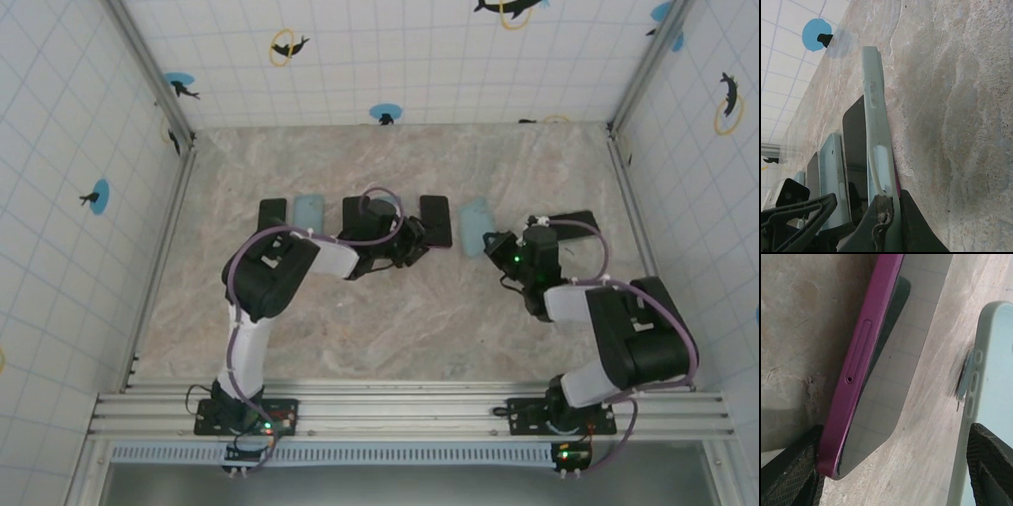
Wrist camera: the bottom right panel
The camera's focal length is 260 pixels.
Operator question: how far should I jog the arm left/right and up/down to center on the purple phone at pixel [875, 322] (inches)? 0 inches left, 2 inches up
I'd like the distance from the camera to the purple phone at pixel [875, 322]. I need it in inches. 3 inches
